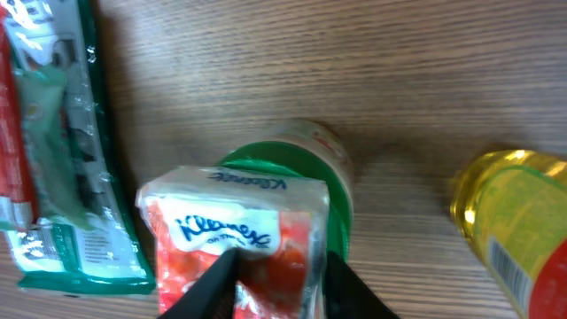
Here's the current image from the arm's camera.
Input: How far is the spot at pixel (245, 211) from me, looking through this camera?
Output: about 8.0cm
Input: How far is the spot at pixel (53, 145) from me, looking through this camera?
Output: about 19.5cm
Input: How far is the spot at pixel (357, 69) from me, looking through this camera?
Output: about 15.9cm
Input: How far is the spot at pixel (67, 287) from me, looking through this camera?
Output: about 25.4cm
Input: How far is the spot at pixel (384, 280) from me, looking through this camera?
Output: about 19.3cm
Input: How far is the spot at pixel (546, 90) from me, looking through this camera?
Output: about 14.0cm
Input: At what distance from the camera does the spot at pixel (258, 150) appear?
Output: about 10.7cm
